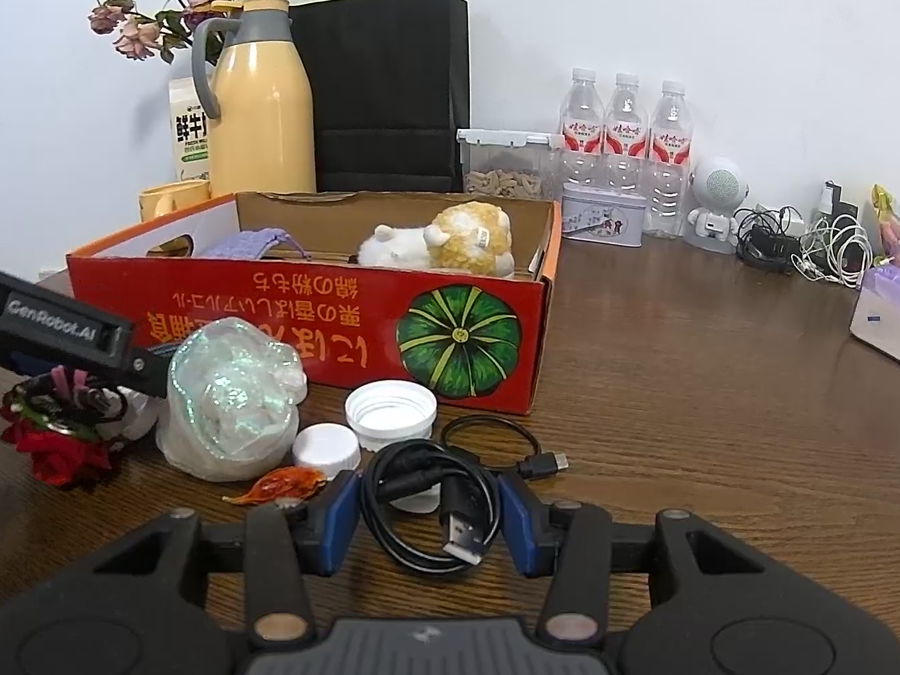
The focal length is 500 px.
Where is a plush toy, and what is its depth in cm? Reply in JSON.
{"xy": [469, 237], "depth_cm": 30.5}
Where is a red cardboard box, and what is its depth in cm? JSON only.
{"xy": [466, 336], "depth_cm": 22.9}
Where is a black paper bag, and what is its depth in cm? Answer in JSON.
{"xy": [385, 60], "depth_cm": 56.3}
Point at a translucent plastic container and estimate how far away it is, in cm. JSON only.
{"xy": [502, 162], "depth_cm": 56.6}
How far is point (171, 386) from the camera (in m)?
0.17
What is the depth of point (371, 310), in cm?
23.5
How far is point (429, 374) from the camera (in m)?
0.24
